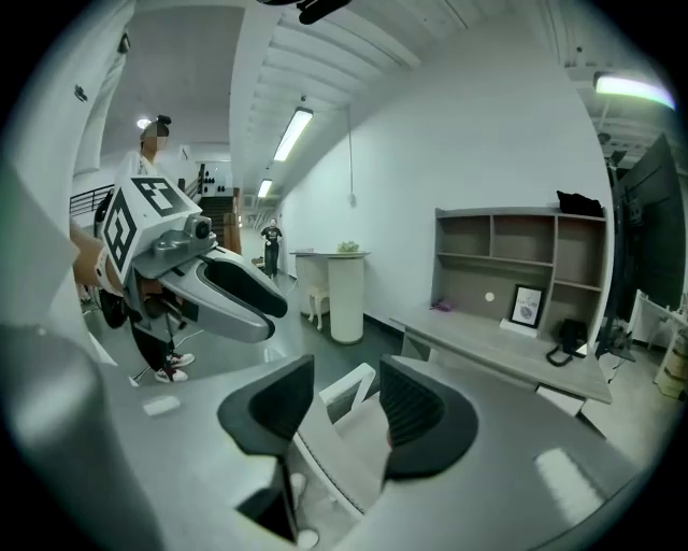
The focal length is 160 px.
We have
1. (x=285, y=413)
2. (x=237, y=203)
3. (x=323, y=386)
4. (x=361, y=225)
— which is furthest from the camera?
(x=237, y=203)

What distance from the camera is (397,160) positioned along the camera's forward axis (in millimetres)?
1115

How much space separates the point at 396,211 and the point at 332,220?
1.02 metres

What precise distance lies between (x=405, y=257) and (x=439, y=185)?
56.6 centimetres

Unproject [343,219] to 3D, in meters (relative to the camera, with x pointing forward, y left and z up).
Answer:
(1.839, 0.007, 0.667)

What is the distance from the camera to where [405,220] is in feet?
3.80

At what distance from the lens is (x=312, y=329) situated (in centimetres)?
156.2

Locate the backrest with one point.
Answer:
(334, 446)

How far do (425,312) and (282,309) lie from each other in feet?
2.96

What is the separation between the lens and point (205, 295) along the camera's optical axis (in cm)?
10.4

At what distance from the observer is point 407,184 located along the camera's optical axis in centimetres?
108.6

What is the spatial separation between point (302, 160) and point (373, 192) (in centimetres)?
224.4

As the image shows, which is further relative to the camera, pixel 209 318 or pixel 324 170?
pixel 324 170

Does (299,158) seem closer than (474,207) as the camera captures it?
No

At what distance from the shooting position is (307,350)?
1.24 m

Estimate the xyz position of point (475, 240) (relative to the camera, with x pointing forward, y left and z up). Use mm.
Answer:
(757, -738, 200)

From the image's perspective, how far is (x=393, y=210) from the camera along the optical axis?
123.8cm

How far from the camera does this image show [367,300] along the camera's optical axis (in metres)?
1.66
